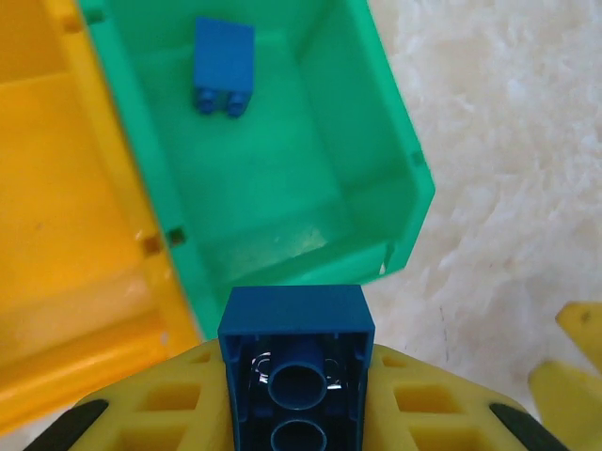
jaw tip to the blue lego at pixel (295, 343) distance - 1.8 cm
